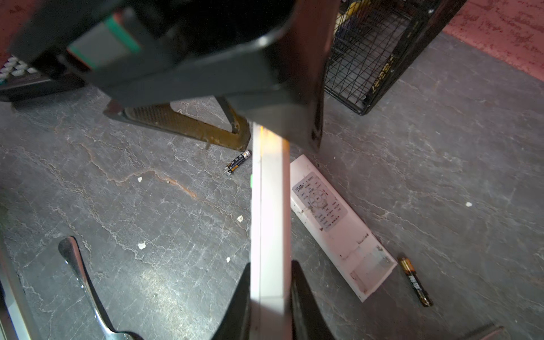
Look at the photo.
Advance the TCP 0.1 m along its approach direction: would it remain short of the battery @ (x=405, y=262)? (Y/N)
N
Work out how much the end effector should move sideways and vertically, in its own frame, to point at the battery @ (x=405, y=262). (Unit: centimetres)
15.0 cm right, then 9.3 cm down
